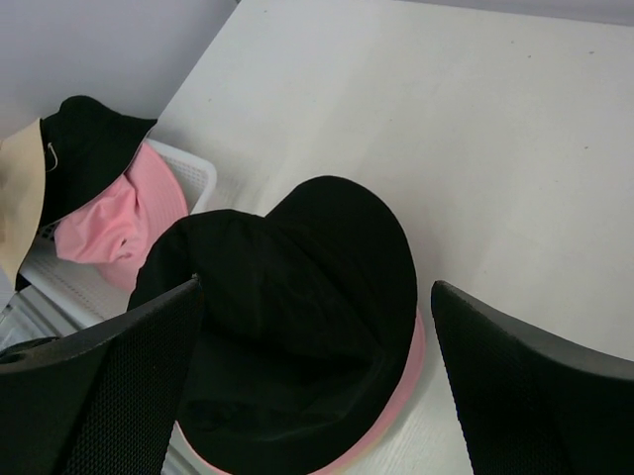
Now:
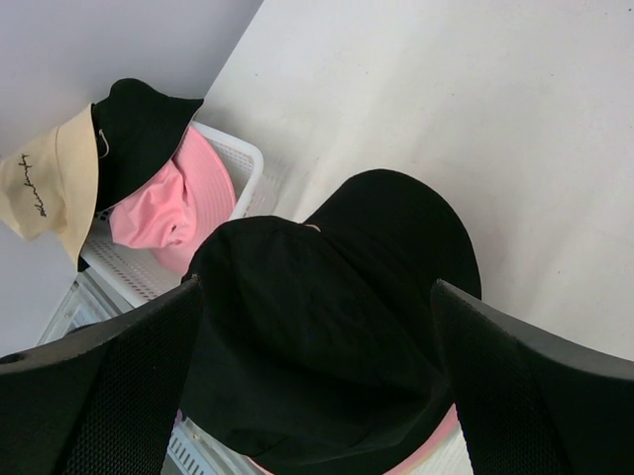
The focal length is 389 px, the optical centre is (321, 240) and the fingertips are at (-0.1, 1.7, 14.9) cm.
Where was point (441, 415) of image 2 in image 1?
[387, 395]
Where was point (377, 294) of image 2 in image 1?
[324, 273]
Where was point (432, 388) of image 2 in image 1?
[375, 356]
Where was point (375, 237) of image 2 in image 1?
[323, 230]
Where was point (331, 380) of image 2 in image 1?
[282, 352]
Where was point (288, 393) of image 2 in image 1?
[243, 363]
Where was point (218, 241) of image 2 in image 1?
[175, 235]
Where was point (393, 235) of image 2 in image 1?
[339, 228]
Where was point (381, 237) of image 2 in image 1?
[328, 230]
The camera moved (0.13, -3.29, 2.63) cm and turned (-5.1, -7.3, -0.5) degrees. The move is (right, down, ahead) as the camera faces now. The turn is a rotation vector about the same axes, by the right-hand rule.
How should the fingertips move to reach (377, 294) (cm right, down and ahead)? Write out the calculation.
Same point in image 1: (324, 273)
Lens distortion: small
With the camera's turn undone = (324, 273) rotated by (5.1, 7.3, 0.5) degrees = (374, 239)
Shift in y = 239 − 294 = -55 px
Pixels from centre = 239 − 240 = -1 px
Depth = (focal length × move down − pixels from centre × move ahead) / shift = (389 × (-3.29) − (-1) × 2.63) / (-55) = (-1279.81 − (-2.63)) / (-55) = -1277.18 / (-55) = 23.2 cm
Right of the camera = (x − centre x) × depth / focal length = (377 − 321) × 23.2 / 389 = 3.3 cm
Down from the camera = (y − centre y) × depth / focal length = (294 − 240) × 23.2 / 389 = 3.2 cm
Offset = (right, down, depth) − fingertips = (3.3, 3.2, 23.2) − (-0.1, 1.7, 14.9) = (3.4, 1.5, 8.3) cm
Between the fingers? no
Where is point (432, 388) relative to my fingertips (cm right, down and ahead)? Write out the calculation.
Same point in image 1: (375, 356)
Lens distortion: small
With the camera's turn undone = (375, 356) rotated by (5.1, 7.3, 0.5) degrees = (424, 322)
Shift in y = 322 − 388 = -66 px
Pixels from centre = 322 − 240 = 82 px
Depth = (focal length × move down − pixels from centre × move ahead) / shift = (389 × (-3.29) − 82 × 2.63) / (-66) = (-1279.81 − 215.66) / (-66) = -1495.47 / (-66) = 22.7 cm
Right of the camera = (x − centre x) × depth / focal length = (432 − 321) × 22.7 / 389 = 6.5 cm
Down from the camera = (y − centre y) × depth / focal length = (388 − 240) × 22.7 / 389 = 8.6 cm
Offset = (right, down, depth) − fingertips = (6.5, 8.6, 22.7) − (-0.1, 1.7, 14.9) = (6.6, 6.9, 7.8) cm
Between the fingers? no
